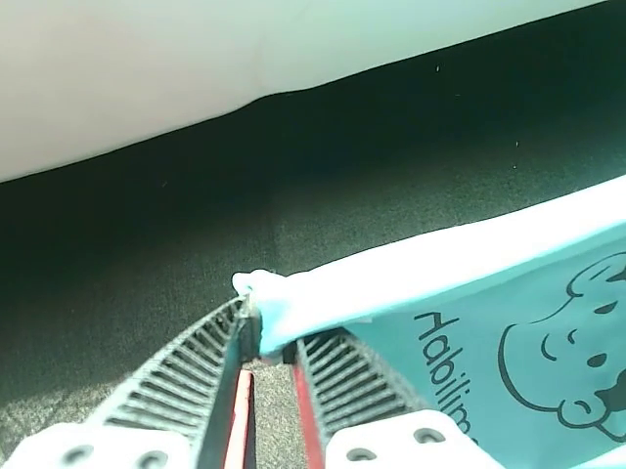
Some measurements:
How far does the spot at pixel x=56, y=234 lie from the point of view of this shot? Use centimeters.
Depth: 39.0 centimeters.
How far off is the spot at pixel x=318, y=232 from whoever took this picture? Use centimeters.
About 36.0 centimeters.
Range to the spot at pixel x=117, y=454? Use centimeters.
Maybe 6.8 centimeters.
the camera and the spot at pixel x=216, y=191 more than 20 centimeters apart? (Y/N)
Y
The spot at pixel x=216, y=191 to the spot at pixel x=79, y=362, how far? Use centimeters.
Roughly 16.7 centimeters.
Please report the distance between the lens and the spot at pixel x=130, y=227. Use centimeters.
It's roughly 37.2 centimeters from the lens.
